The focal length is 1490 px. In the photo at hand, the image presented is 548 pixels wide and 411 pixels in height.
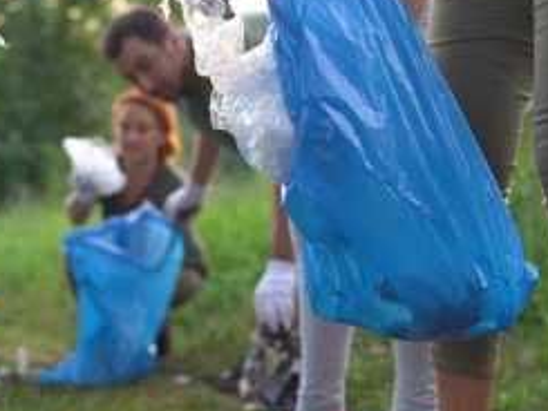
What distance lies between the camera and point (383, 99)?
2072 millimetres

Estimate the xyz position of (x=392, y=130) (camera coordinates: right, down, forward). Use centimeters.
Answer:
(16, -10, 206)

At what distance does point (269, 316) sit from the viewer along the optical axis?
3954 mm

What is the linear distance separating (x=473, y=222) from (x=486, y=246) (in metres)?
0.04

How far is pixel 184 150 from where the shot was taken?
14.2 m

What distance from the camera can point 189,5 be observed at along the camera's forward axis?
238cm

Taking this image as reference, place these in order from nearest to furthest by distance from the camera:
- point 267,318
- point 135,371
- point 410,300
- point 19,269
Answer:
1. point 410,300
2. point 267,318
3. point 135,371
4. point 19,269

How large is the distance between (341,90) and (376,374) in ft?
7.98

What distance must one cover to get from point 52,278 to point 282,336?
3.22 meters

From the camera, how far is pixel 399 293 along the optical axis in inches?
81.2

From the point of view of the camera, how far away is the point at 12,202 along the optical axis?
41.3 ft

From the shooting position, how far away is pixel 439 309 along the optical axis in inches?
80.9

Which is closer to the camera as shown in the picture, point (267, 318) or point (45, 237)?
point (267, 318)

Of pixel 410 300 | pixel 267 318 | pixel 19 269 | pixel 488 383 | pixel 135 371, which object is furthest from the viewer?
pixel 19 269

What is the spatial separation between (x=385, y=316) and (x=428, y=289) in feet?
0.32

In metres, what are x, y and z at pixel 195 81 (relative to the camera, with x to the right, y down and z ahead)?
(-0.23, -0.37, 4.42)

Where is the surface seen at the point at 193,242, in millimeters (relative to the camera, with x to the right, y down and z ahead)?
(-287, 131, 5276)

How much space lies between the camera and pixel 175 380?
4.80 meters

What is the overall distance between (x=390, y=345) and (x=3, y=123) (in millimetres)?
9478

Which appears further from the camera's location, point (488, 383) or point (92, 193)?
point (92, 193)

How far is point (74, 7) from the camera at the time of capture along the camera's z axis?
14602 millimetres

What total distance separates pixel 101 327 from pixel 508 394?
4.63 feet

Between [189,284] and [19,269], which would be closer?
[189,284]
